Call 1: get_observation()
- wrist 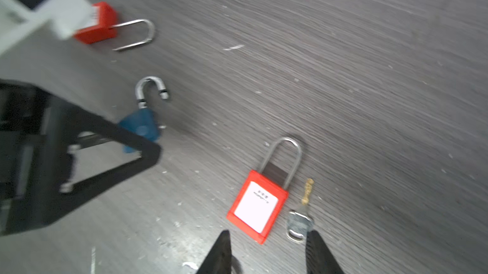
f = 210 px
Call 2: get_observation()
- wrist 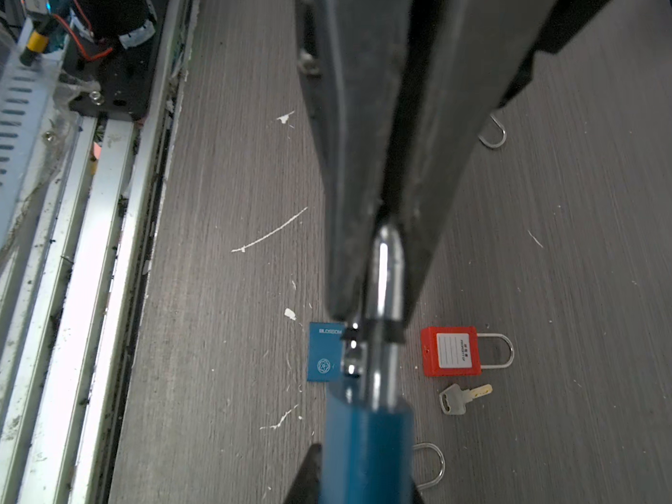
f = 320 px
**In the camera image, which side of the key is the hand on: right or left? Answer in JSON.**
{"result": "left"}

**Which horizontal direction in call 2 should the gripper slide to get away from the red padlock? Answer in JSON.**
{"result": "left"}

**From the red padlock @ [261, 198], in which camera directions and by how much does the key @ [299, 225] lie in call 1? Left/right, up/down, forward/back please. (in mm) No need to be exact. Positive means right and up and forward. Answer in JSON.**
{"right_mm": 34, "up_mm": -26, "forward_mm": 7}

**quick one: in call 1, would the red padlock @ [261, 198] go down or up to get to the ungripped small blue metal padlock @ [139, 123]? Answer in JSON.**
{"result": "up"}

